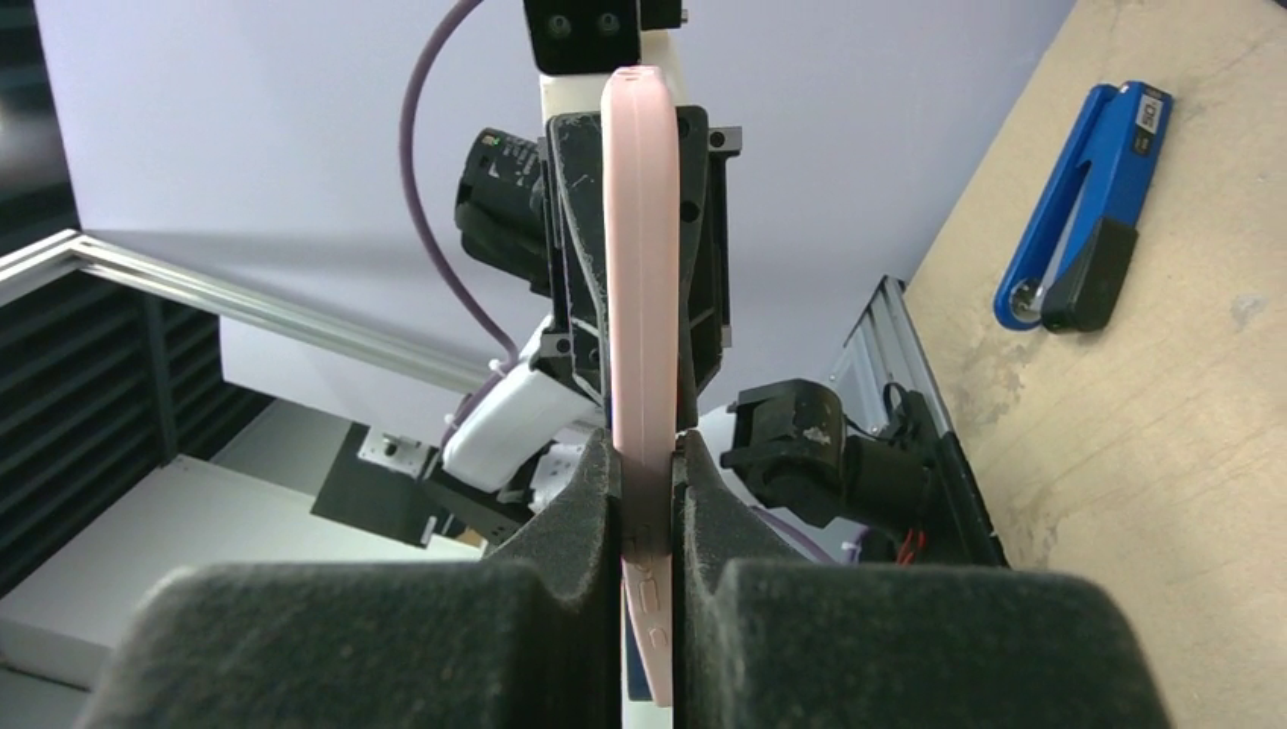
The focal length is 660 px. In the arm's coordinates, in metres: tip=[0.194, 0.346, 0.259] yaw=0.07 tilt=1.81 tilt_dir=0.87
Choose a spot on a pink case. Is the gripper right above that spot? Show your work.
Pink case: pixel (641, 132)
Going straight down, the gripper lands: right of the picture
Gap right in the picture ≈ 0.052 m (measured parallel to the ground, though from here the point appears left of the landing spot)
Gap up in the picture ≈ -0.049 m
Picture right, in the arm's axes = (cos(yaw), sin(yaw)) = (cos(0.07), sin(0.07)) = (0.998, 0.070)
Picture up, in the arm's axes = (-sin(yaw), cos(yaw)) = (-0.070, 0.998)
Move = gap right · picture right + gap up · picture up = 0.052 · (0.998, 0.070) + (-0.049) · (-0.070, 0.998) = (0.055, -0.045) m
Goal = tip + move = (0.194, 0.346) + (0.055, -0.045) = (0.249, 0.301) m
Length of the move = √(0.055² + (-0.045)²) = 0.071 m
Lined up (within 0.02 m)? 0.071 ≥ 0.02, so no
